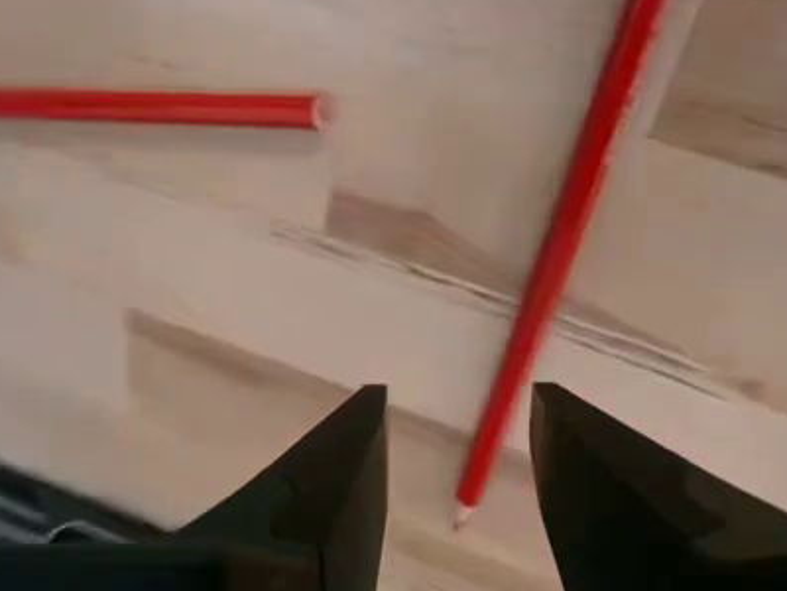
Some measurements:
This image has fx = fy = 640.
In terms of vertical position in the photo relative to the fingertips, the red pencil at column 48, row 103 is further up.
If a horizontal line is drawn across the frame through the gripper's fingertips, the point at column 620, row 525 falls below it.
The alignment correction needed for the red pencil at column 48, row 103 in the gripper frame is 10.3 cm left and 4.6 cm up.
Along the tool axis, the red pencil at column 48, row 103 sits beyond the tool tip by 7.4 cm.
